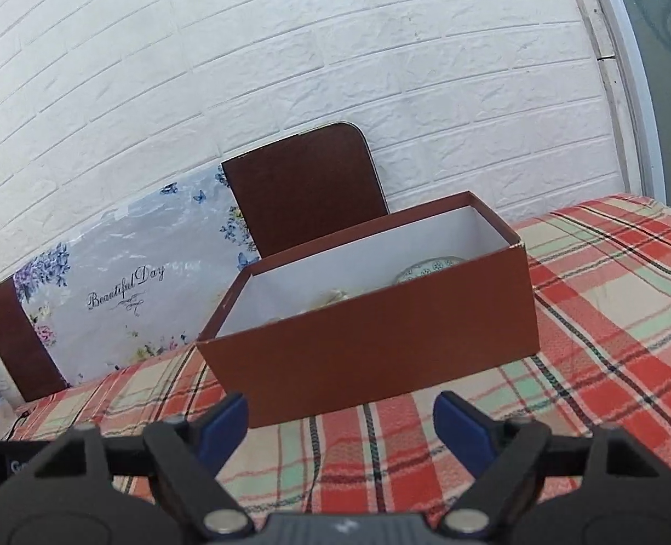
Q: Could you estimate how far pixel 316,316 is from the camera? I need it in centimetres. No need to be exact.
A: 31 cm
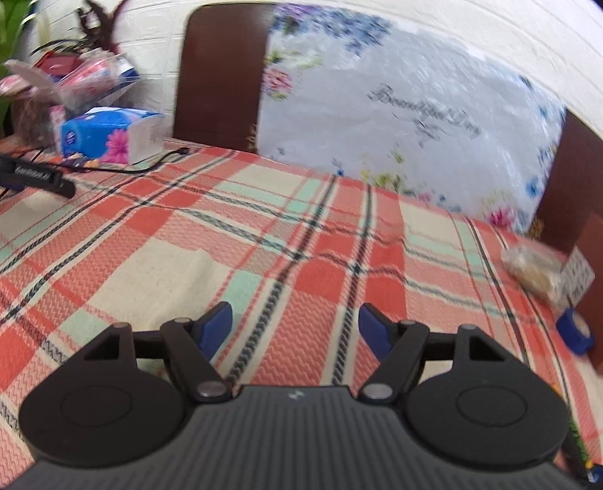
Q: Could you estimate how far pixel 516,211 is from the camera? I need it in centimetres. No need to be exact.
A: 35 cm
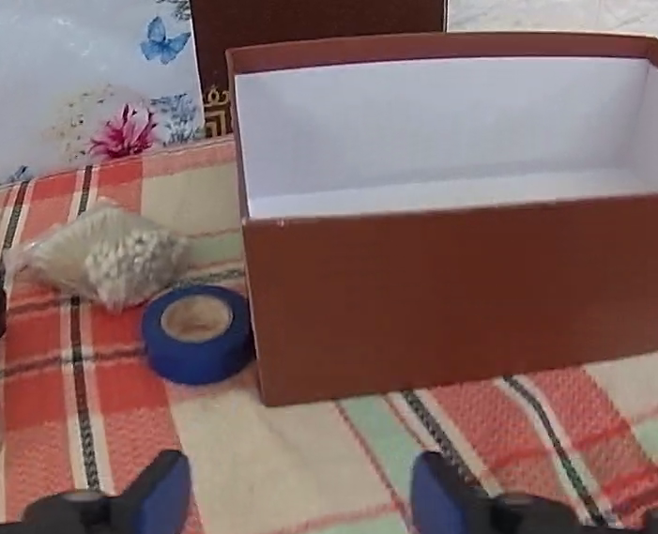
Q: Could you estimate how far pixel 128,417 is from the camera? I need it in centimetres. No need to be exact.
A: 31 cm
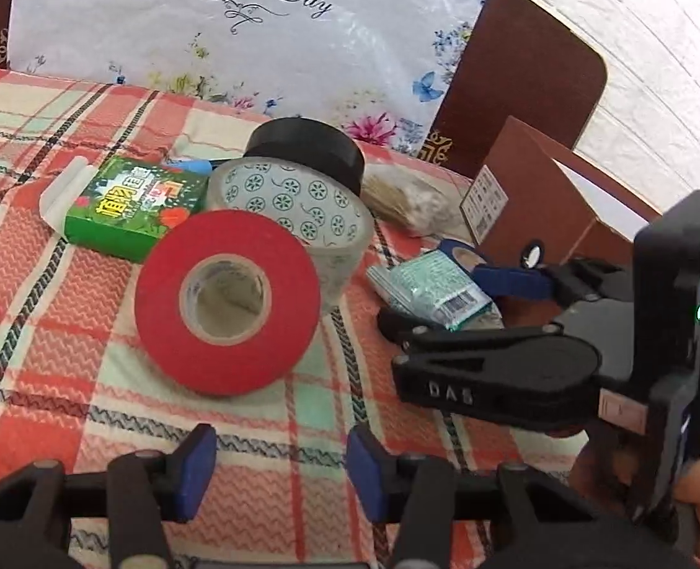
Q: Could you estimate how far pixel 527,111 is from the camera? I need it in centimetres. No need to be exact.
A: 51 cm
